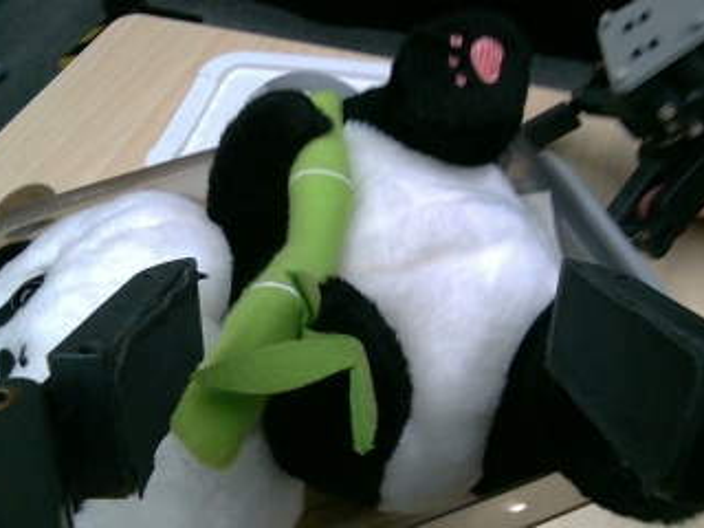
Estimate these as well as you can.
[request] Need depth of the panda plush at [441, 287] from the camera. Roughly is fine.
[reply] 13 centimetres
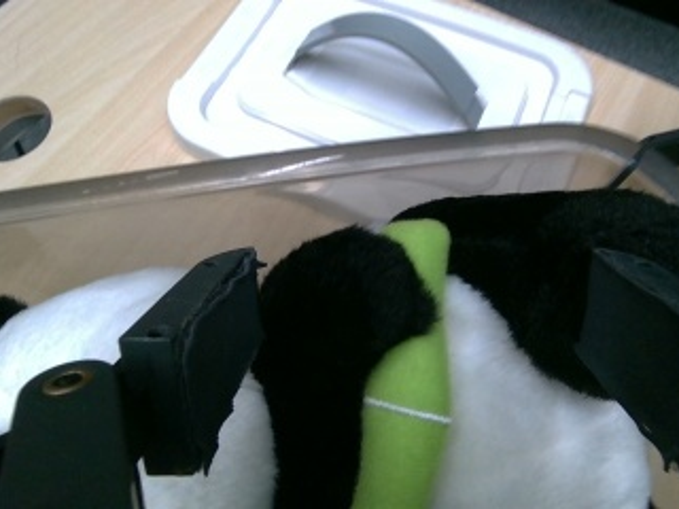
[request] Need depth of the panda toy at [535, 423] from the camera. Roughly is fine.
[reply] 11 centimetres
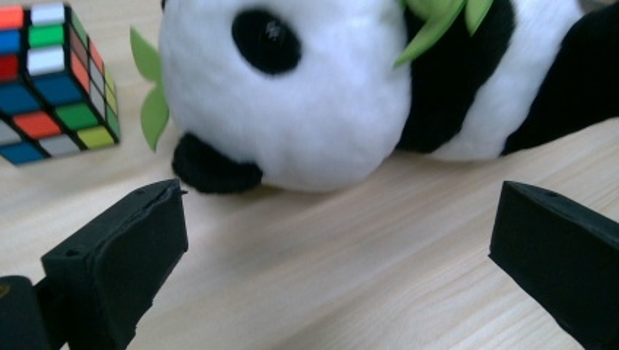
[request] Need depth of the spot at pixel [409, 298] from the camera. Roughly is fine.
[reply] 16 centimetres
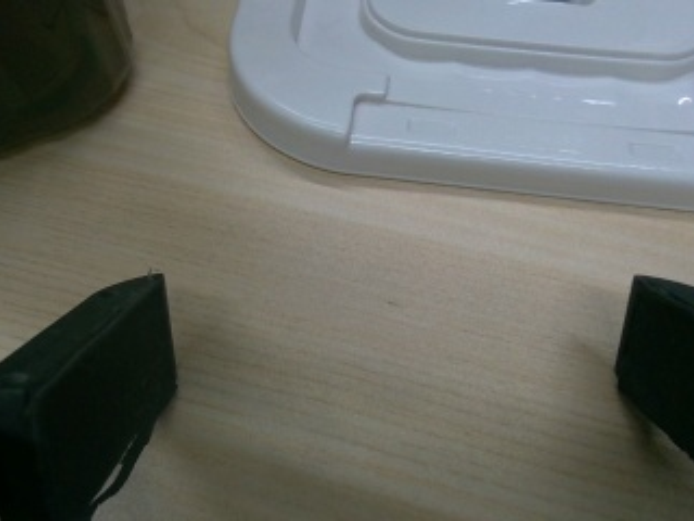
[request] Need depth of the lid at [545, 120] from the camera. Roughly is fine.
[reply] 12 centimetres
